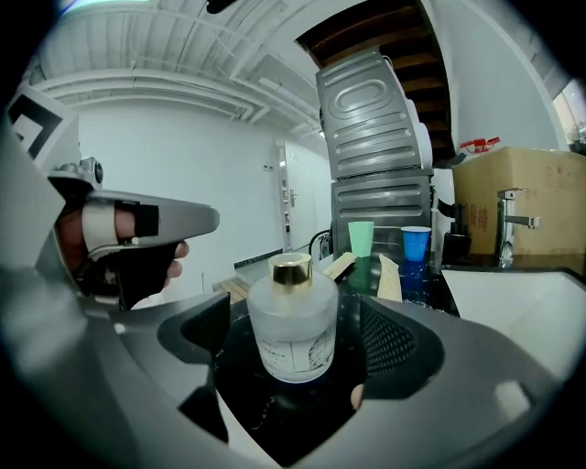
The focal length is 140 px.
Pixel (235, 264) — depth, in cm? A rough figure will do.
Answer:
172
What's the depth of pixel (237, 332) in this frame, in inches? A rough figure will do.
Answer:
5
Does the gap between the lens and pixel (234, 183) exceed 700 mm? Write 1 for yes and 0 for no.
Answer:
1
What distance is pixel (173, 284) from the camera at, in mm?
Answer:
1180
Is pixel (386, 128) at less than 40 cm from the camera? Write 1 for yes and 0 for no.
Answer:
0
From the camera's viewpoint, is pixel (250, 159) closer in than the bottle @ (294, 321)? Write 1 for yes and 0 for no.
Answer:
0
